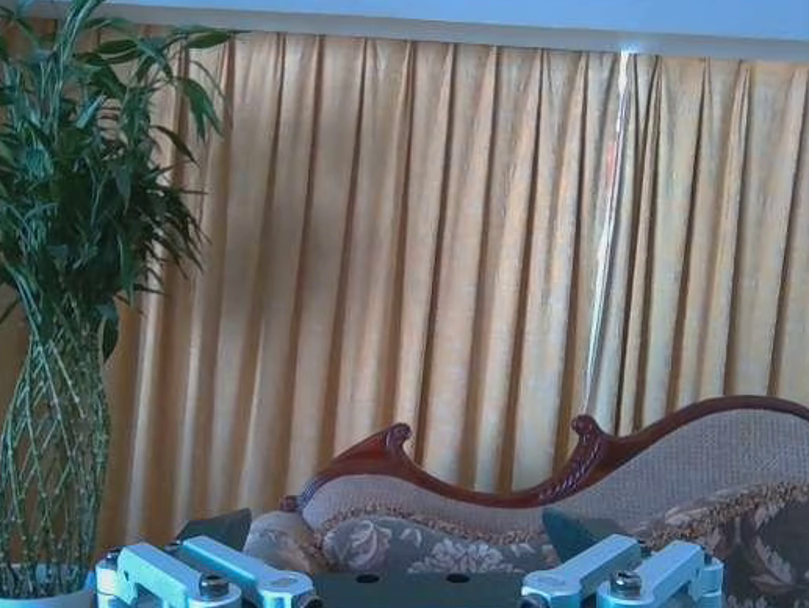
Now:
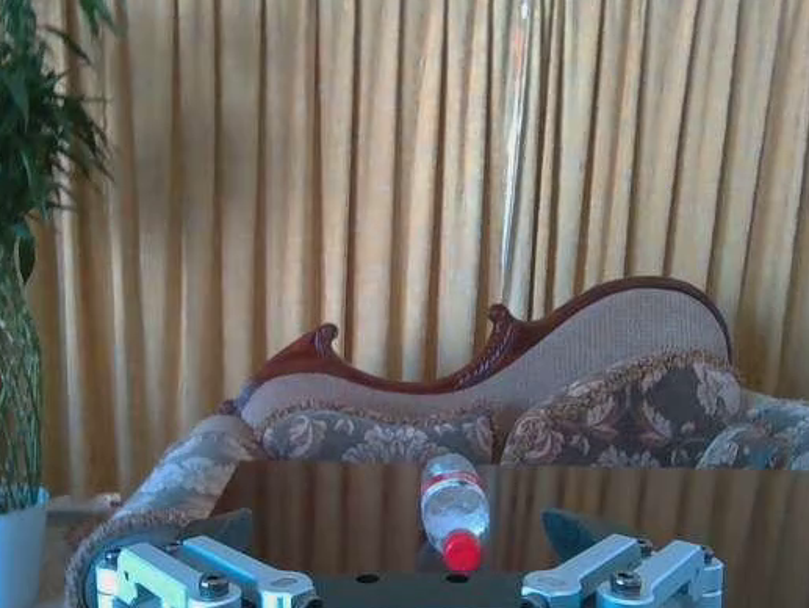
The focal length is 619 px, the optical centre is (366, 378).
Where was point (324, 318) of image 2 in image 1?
[397, 418]
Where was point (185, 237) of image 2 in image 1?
[264, 327]
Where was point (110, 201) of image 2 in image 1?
[196, 288]
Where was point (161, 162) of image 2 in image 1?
[249, 254]
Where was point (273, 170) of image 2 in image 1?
[356, 266]
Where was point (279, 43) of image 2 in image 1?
[372, 148]
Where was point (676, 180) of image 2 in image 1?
[782, 296]
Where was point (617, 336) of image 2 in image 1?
[721, 459]
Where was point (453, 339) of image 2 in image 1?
[532, 450]
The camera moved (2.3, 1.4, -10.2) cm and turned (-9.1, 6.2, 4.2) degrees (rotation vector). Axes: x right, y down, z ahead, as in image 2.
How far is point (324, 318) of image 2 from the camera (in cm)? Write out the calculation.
Match in image 1: (397, 418)
Lens distortion: small
With the camera's turn undone = (397, 418) rotated by (9.1, -6.2, -4.2) degrees = (329, 320)
Shift in x = 329 - 324 = 5 px, too small to triangulate
Depth by eye ≈ 254.7 cm
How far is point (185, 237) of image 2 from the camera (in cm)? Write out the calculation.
Match in image 1: (264, 327)
Lens distortion: small
With the camera's turn undone = (264, 327) rotated by (9.1, -6.2, -4.2) degrees = (183, 234)
Shift in y = 234 - 237 = -3 px, too small to triangulate
Depth by eye ≈ 247.5 cm
